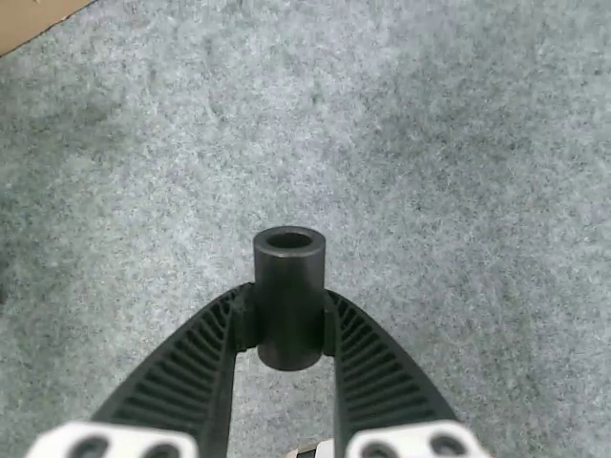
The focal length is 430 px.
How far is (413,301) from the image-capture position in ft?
0.763

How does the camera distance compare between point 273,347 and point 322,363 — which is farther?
point 322,363

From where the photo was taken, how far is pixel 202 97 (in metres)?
0.245

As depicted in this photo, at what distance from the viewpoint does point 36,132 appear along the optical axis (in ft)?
0.840

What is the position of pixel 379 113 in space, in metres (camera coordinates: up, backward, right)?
(0.064, -0.235, 0.035)

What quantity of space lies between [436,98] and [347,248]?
0.308 ft

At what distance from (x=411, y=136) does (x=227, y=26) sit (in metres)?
0.121

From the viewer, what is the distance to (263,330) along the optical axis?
0.409ft

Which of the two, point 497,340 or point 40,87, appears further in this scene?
point 40,87

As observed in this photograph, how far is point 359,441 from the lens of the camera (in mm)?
77

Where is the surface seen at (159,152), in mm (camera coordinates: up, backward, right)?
(44, -248, -89)

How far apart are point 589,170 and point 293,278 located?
0.617 ft

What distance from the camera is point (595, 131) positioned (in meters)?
0.224

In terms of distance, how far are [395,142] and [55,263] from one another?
0.209m

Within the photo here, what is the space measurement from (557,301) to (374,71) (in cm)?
15.5

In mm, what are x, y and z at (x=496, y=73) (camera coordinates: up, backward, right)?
(82, -229, 96)

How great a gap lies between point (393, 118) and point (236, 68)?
9.3 centimetres

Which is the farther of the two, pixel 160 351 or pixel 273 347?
pixel 273 347

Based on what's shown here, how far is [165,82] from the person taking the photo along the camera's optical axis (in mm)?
247

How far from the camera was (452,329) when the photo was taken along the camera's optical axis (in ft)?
0.755

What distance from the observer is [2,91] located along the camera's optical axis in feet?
0.849

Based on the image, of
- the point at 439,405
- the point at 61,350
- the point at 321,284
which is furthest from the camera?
the point at 61,350

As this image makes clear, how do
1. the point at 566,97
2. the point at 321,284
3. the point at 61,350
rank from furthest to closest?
the point at 61,350 > the point at 566,97 > the point at 321,284
